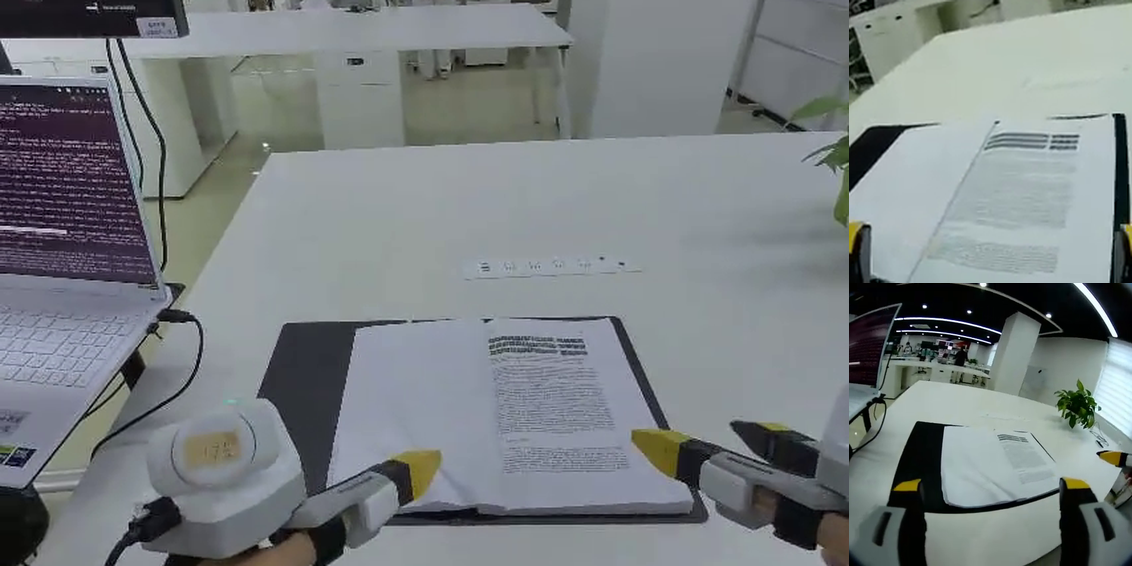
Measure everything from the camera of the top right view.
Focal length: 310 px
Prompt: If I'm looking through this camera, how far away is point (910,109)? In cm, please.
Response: 63.9

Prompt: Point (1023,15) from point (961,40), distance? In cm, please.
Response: 146.8

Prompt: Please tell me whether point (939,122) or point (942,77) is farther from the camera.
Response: point (942,77)

